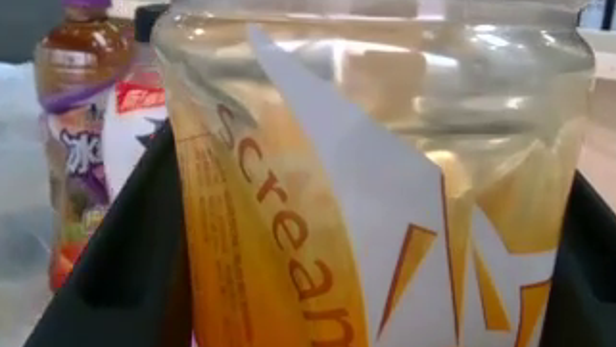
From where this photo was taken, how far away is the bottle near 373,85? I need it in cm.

Somewhere near 7.4 cm.

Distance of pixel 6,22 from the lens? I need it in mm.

The camera is 625 mm from pixel 6,22.

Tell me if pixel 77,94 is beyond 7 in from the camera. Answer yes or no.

Yes.

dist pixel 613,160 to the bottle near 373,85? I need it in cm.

~57.4 cm

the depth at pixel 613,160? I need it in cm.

The depth is 58.0 cm.

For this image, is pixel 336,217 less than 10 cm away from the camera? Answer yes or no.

Yes.

